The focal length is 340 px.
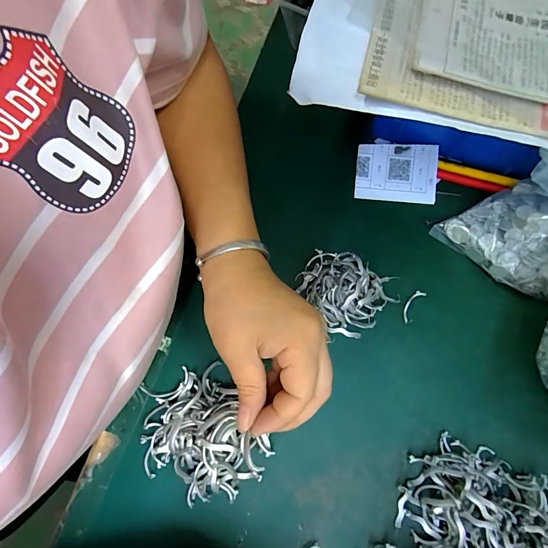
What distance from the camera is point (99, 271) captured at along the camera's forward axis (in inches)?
7.16

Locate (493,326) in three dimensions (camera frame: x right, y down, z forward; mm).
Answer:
(193, 46, 293)

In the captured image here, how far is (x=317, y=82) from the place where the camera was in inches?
10.59

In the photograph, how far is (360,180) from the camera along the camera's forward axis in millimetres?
326

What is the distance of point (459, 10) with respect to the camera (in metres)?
0.249

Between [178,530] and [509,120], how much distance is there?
39.1 cm

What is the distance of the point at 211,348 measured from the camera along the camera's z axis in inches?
11.41

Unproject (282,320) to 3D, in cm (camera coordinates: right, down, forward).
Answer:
(0.5, 2.6, 19.1)

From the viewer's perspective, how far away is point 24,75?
0.121 m

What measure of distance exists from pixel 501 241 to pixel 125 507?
0.381 metres

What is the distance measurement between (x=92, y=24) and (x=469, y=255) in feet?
1.030

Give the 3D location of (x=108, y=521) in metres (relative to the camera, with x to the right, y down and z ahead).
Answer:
(-0.130, 0.195, 0.261)

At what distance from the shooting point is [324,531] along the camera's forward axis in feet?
0.859

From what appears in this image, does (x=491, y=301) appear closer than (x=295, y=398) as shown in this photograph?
No

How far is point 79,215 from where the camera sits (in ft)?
0.522

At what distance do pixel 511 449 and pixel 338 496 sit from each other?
0.148 m

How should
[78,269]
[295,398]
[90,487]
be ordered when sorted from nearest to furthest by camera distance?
[78,269], [295,398], [90,487]

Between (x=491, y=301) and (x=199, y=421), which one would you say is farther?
(x=491, y=301)

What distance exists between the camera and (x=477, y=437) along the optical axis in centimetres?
27.5

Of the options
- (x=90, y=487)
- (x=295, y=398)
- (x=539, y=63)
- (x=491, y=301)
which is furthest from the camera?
(x=491, y=301)

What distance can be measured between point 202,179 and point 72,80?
0.320 feet

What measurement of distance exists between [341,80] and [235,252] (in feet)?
0.545
